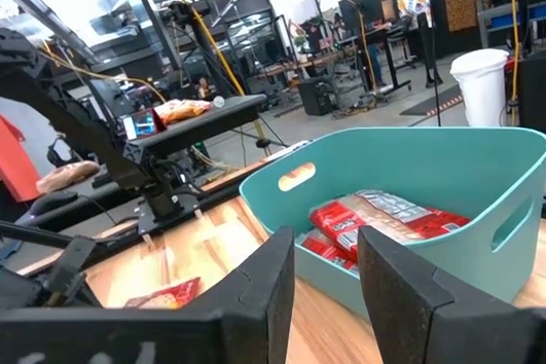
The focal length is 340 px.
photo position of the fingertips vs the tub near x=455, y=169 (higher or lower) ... lower
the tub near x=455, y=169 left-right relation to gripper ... right
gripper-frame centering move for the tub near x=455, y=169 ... right: 0.150 metres, down: 0.055 metres
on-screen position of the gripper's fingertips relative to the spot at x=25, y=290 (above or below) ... above
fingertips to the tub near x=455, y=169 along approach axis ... 0.232 metres
